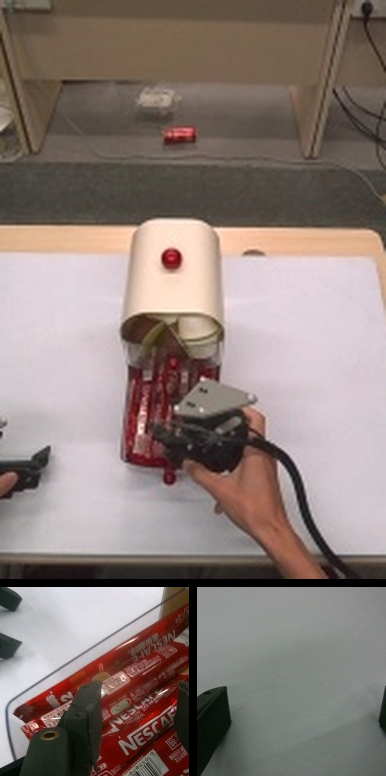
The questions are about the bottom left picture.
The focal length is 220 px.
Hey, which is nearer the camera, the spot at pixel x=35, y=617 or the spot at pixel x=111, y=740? spot at pixel x=111, y=740
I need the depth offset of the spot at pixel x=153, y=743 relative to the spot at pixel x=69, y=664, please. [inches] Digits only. -4.8
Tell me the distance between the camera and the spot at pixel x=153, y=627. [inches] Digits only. 5.5
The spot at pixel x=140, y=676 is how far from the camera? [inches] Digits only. 5.1
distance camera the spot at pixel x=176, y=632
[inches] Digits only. 5.6
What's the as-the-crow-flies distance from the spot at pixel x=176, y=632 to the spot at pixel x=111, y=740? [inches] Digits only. 3.4
